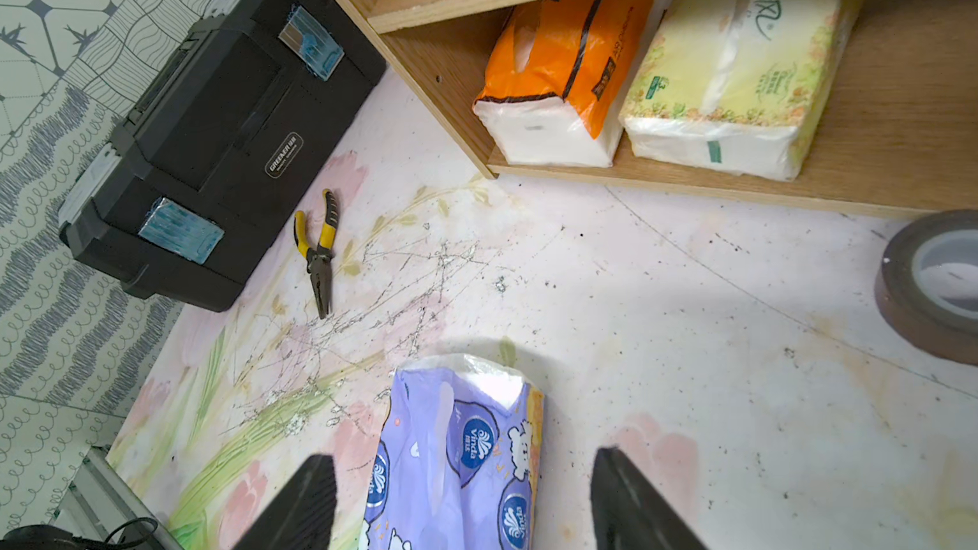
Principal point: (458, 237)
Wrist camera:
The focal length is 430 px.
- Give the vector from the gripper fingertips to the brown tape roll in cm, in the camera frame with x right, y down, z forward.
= (19.5, -1.5, 8.0)
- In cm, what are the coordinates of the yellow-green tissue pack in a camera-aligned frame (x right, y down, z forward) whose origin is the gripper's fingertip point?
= (14.5, -12.2, 13.4)
